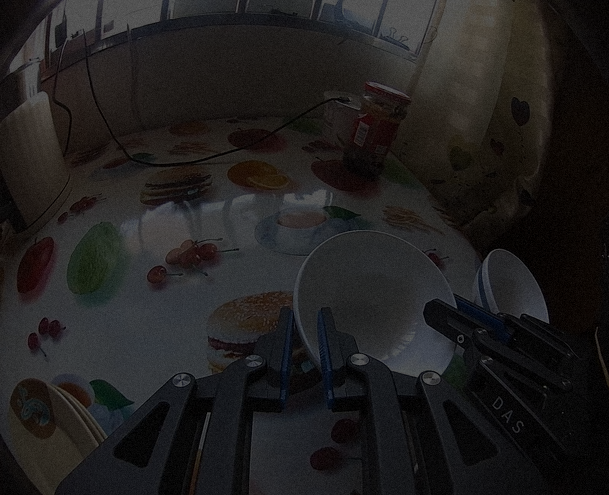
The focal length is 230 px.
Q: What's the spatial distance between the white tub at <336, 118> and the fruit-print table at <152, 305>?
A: 0.351 meters
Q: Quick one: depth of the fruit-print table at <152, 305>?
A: 0.159 meters
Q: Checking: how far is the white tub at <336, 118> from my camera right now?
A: 0.322 meters
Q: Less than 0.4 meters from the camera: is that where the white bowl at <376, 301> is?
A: yes
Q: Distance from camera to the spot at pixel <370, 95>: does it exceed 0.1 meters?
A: yes
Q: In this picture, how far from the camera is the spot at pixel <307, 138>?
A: 0.374 meters
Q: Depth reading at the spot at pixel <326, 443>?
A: 0.123 meters
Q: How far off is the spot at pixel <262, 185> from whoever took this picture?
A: 0.270 meters
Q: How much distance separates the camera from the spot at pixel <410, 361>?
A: 0.131 meters
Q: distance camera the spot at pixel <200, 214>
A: 0.225 meters
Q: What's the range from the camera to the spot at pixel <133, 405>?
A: 0.108 meters
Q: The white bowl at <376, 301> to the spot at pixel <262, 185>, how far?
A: 0.188 meters
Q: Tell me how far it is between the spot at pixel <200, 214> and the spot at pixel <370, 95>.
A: 0.252 meters
